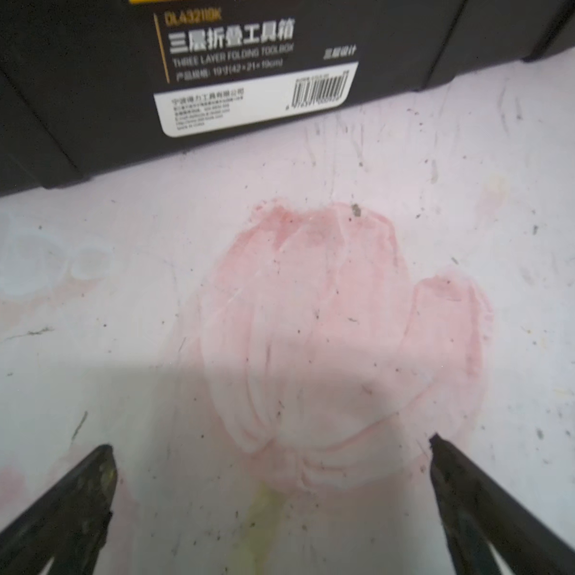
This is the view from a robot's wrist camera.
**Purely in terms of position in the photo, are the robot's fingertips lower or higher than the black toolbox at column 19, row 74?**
lower

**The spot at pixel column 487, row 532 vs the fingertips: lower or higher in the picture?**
lower

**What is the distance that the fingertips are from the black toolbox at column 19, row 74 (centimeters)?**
13.4

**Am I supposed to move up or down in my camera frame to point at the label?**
up

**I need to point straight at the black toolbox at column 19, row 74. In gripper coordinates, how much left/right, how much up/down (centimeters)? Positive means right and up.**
(-7.8, 9.6)

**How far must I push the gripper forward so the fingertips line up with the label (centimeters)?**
8.5

